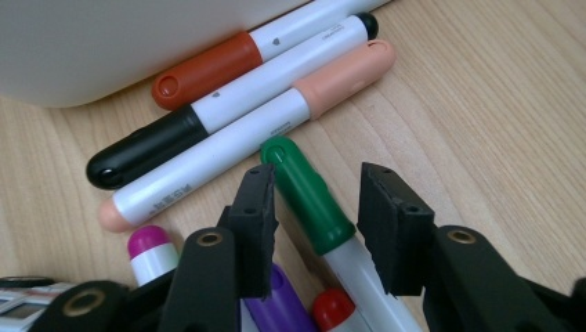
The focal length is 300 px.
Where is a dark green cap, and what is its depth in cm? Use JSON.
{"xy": [328, 227], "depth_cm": 10.5}
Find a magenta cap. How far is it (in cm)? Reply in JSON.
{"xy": [149, 237], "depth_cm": 10.7}
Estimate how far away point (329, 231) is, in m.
0.10
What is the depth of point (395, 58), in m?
0.13
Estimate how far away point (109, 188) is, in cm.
11.3
